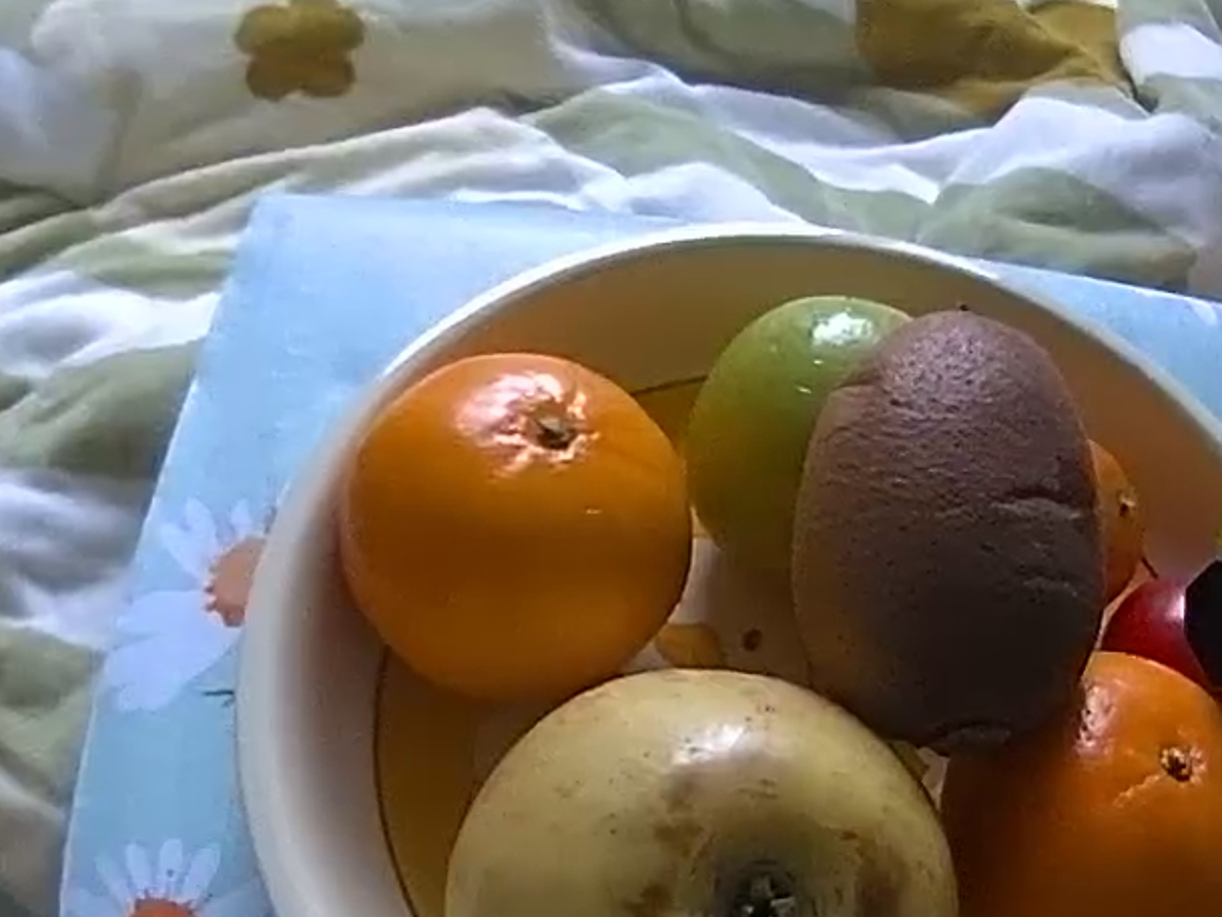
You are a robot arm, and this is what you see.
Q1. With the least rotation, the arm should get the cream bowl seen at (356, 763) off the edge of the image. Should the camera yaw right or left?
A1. right

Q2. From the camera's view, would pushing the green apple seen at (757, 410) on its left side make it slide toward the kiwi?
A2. yes

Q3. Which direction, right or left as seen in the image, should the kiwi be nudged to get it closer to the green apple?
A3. left

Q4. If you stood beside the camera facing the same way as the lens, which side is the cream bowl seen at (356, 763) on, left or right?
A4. left

